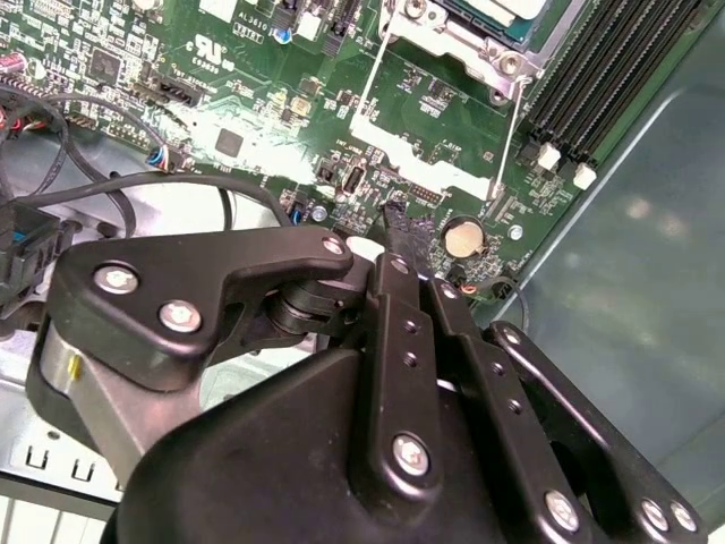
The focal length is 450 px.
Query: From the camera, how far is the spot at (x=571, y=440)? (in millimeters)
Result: 99
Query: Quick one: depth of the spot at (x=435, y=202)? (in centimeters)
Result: 22.2
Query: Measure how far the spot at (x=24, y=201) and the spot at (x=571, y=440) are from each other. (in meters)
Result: 0.225
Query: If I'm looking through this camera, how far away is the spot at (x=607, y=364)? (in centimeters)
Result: 16.8
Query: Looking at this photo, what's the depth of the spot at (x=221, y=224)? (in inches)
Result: 9.5
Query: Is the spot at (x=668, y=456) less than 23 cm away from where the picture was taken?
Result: Yes.
